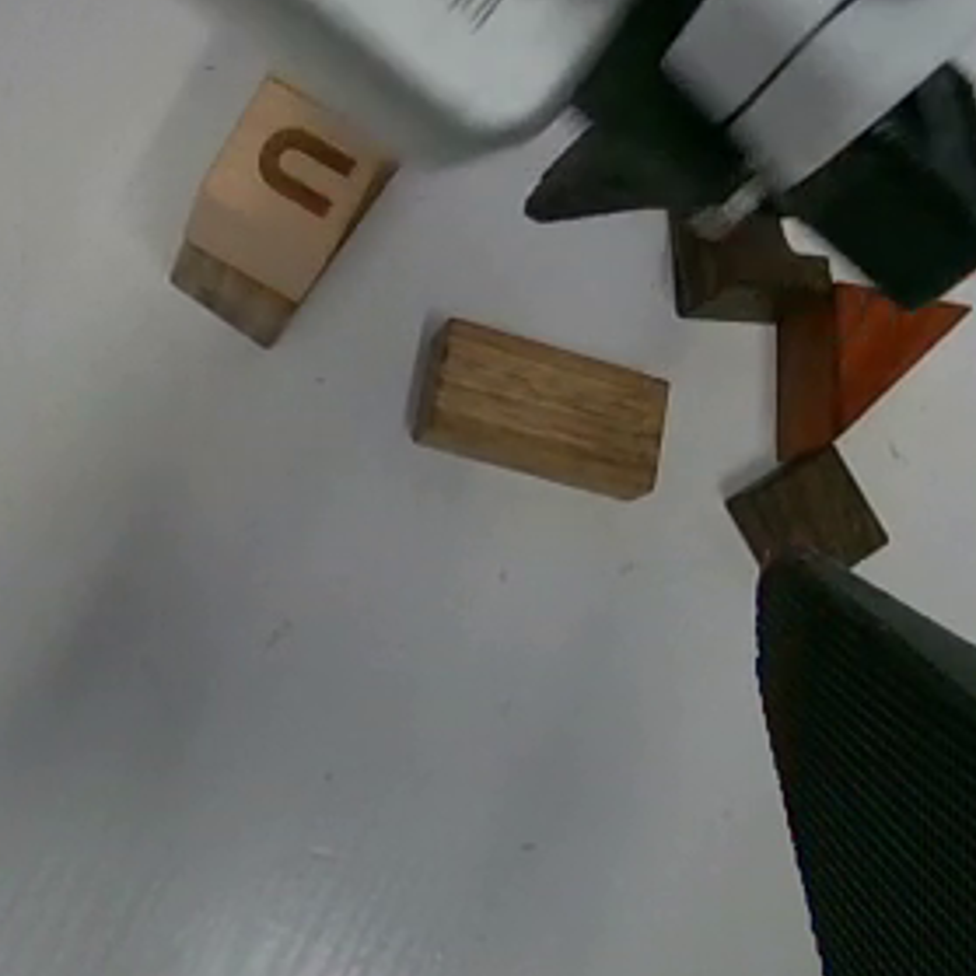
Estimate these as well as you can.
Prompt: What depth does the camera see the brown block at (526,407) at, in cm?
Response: 33.2 cm

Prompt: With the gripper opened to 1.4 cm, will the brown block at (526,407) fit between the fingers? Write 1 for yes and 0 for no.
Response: 0

